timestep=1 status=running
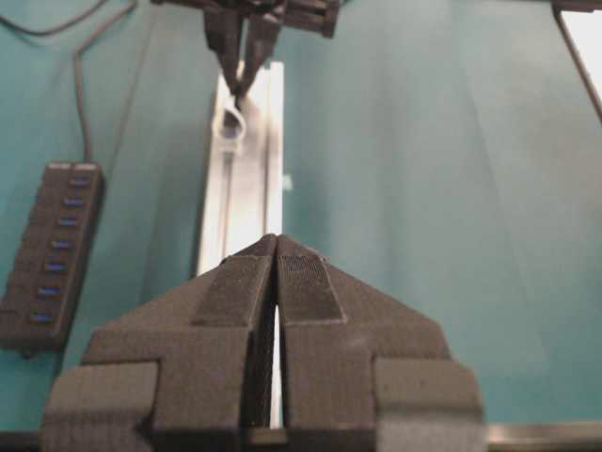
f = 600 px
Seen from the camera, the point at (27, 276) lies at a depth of 43 centimeters.
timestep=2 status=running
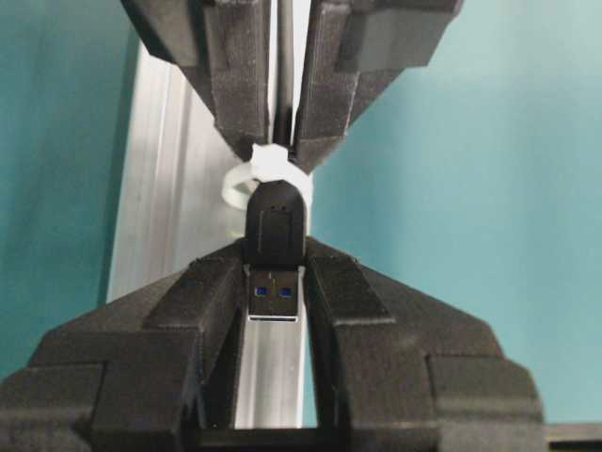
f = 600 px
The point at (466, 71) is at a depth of 24 centimeters.
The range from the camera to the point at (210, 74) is 12 centimeters.
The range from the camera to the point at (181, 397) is 7 centimeters.
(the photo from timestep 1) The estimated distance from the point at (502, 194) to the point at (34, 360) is 40 centimeters.
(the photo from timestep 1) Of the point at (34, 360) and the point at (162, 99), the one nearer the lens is the point at (34, 360).
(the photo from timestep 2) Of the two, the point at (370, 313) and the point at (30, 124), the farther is the point at (30, 124).
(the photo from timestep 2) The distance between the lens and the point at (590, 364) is 21 centimeters.
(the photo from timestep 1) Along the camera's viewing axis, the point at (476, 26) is 68 centimeters out.
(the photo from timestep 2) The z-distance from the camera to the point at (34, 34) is 22 centimeters.
